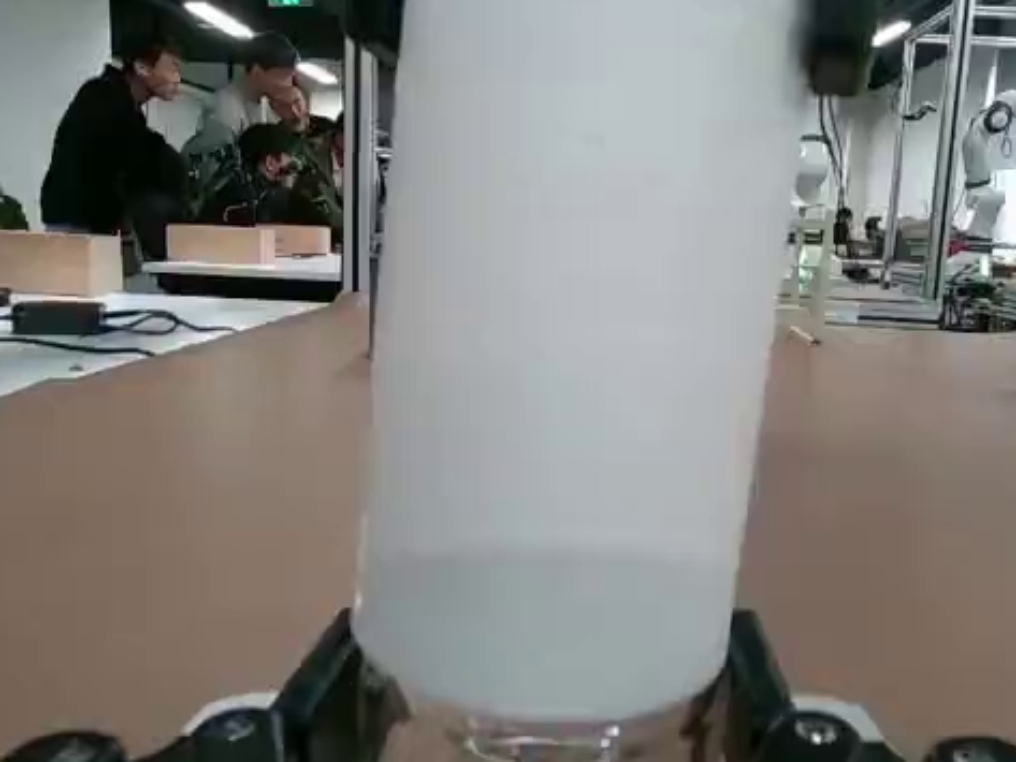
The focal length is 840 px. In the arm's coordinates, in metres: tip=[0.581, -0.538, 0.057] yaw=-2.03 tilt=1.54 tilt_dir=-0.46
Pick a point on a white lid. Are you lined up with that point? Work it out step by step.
White lid: pixel (574, 273)
Going straight down, the gripper lands: below the image
Error right in the image ≈ 0.003 m
Error up in the image ≈ -0.040 m (as if seen from straight overhead; perspective puts the point's pixel above the landing spot)
Image right, in the arm's axes = (cos(yaw), sin(yaw)) = (cos(-2.03), sin(-2.03)) = (-0.443, -0.896)
Image up, in the arm's axes = (-sin(yaw), cos(yaw)) = (0.896, -0.443)
Move = error right × image right + error up × image up = 0.003 × (-0.443, -0.896) + (-0.040) × (0.896, -0.443) = (-0.037, 0.015) m
New position = tip + move = (0.581, -0.538) + (-0.037, 0.015) = (0.544, -0.523) m
Distance to move = √((-0.037)² + 0.015²) = 0.040 m
Lined up (within 0.02 m)? 0.040 ≥ 0.02, so no
